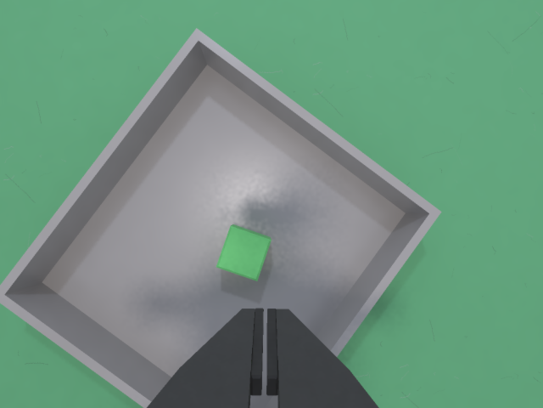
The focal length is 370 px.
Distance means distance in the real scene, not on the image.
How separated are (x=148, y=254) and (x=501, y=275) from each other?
0.21 metres

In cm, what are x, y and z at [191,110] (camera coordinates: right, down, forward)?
(-4.6, -5.4, 20.9)

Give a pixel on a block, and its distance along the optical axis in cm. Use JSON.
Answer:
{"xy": [243, 252], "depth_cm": 18.7}

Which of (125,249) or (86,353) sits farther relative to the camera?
(125,249)

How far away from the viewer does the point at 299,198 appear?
21.0 centimetres

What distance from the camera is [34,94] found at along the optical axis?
210 millimetres

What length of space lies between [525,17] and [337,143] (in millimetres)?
150

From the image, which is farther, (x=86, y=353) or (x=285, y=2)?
(x=285, y=2)

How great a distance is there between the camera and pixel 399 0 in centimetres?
21.7

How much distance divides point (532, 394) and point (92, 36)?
332 millimetres

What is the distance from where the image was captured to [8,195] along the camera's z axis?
208mm

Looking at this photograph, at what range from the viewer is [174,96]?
199mm

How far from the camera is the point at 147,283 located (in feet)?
0.68

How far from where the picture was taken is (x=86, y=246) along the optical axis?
0.676 feet

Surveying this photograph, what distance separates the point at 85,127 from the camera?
0.690ft

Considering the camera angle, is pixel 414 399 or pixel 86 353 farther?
pixel 414 399

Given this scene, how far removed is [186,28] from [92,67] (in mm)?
58

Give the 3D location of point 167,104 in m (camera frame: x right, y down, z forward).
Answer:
(-0.056, -0.054, 0.197)

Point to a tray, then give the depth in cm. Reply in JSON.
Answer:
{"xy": [176, 215], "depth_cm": 20.8}
